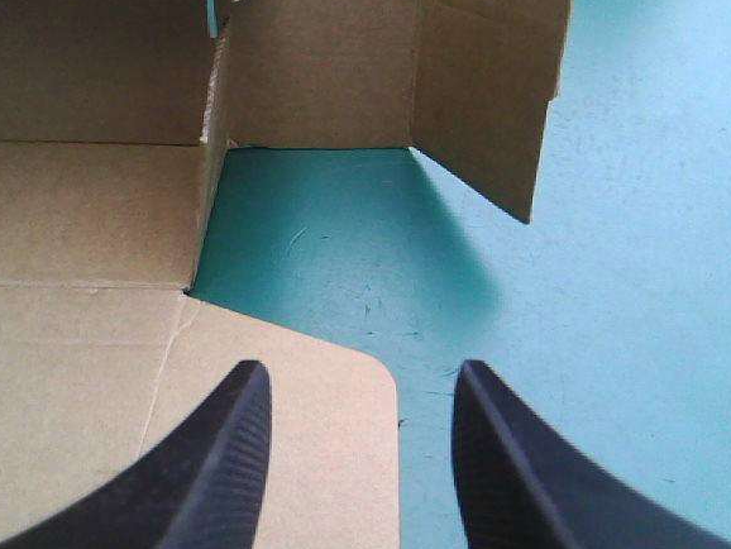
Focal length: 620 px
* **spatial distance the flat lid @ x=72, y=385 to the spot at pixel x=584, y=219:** 25.1 centimeters
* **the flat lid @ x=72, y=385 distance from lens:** 26.1 centimeters
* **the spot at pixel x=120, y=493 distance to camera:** 7.6 centimeters
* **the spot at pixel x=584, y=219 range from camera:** 32.0 centimeters
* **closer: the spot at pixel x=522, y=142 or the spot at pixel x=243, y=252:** the spot at pixel x=522, y=142
